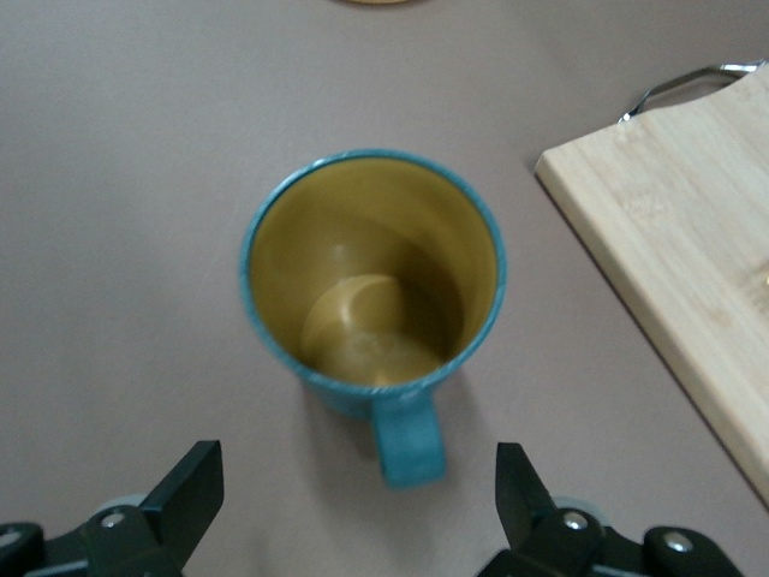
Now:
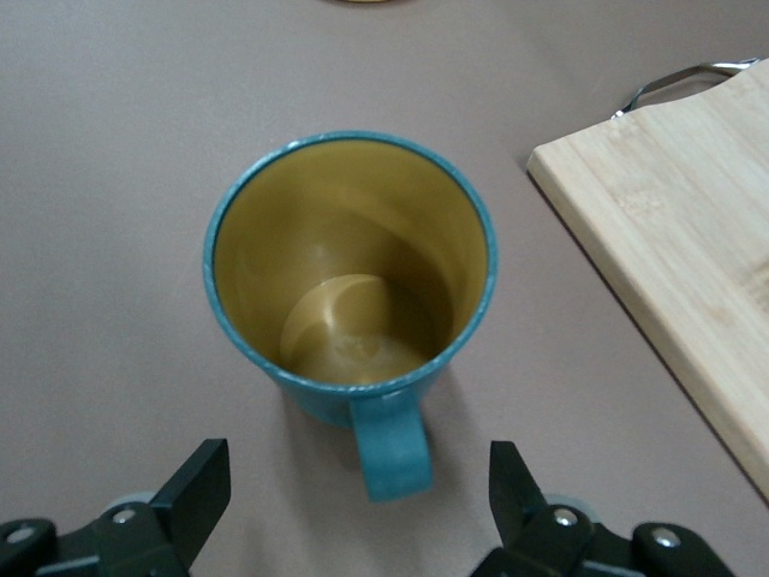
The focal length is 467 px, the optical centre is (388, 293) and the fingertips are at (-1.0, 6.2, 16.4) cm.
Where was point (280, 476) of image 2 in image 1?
[301, 463]
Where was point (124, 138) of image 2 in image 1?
[148, 142]
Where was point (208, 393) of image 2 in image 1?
[233, 387]
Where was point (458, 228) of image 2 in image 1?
[470, 239]
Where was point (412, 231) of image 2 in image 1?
[426, 238]
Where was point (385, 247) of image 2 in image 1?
[399, 250]
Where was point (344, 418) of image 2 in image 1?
[363, 413]
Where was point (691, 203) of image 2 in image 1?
[693, 207]
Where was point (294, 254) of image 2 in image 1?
[316, 258]
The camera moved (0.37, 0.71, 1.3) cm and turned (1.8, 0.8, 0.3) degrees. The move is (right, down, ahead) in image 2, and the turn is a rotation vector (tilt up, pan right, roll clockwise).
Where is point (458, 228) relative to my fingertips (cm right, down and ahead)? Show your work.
Same point in image 1: (470, 239)
Lens distortion: small
Corrected for the turn = (470, 239) rotated by (-1.8, -0.8, -0.3) degrees = (463, 254)
Disparity in y = 254 - 228 = 26 px
Pixels from centre = 254 - 293 = -39 px
Depth = (focal length * move down - pixels from centre * move ahead) / disparity = (467 * 0.71 - (-39) * 1.3) / 26 = (331.57 - (-50.7)) / 26 = 382.27 / 26 = 14.7 cm
Right of the camera = (x - centre x) * depth / focal length = (458 - 388) * 14.7 / 467 = 2.2 cm
Down from the camera = (y - centre y) * depth / focal length = (228 - 293) * 14.7 / 467 = -2.0 cm
Offset = (right, down, depth) - fingertips = (2.2, -2.0, 14.7) - (-1.0, 6.2, 16.4) = (3.2, -8.2, -1.7) cm
Between the fingers? no
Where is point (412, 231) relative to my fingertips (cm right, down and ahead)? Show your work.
Same point in image 1: (426, 238)
Lens distortion: small
Corrected for the turn = (426, 238) rotated by (-1.8, -0.8, -0.3) degrees = (419, 253)
Disparity in y = 253 - 231 = 22 px
Pixels from centre = 253 - 293 = -40 px
Depth = (focal length * move down - pixels from centre * move ahead) / disparity = (467 * 0.71 - (-40) * 1.3) / 22 = (331.57 - (-52)) / 22 = 383.57 / 22 = 17.4 cm
Right of the camera = (x - centre x) * depth / focal length = (412 - 388) * 17.4 / 467 = 0.9 cm
Down from the camera = (y - centre y) * depth / focal length = (231 - 293) * 17.4 / 467 = -2.3 cm
Offset = (right, down, depth) - fingertips = (0.9, -2.3, 17.4) - (-1.0, 6.2, 16.4) = (1.9, -8.5, 1.0) cm
Between the fingers? no
